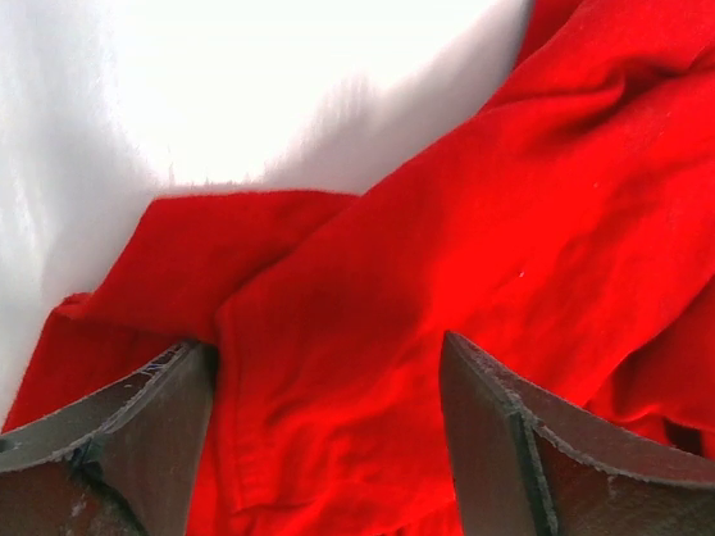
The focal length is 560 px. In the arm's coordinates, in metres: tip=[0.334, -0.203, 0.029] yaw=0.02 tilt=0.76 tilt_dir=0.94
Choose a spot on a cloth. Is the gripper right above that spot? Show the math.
Cloth: pixel (605, 232)
Where the gripper would land: (322, 339)
Gap right in the image ≈ 0.097 m
Gap up in the image ≈ 0.023 m
Image right, in the arm's axes = (cos(yaw), sin(yaw)) = (cos(0.02), sin(0.02)) = (1.000, 0.020)
Image up, in the arm's axes = (-sin(yaw), cos(yaw)) = (-0.020, 1.000)
Move = gap right × image right + gap up × image up = 0.097 × (1.000, 0.020) + 0.023 × (-0.020, 1.000) = (0.097, 0.025) m
New position = tip + move = (0.334, -0.203) + (0.097, 0.025) = (0.431, -0.178) m
Length of the move = √(0.097² + 0.025²) = 0.100 m
Lined up (within 0.02 m)? 0.100 ≥ 0.02, so no
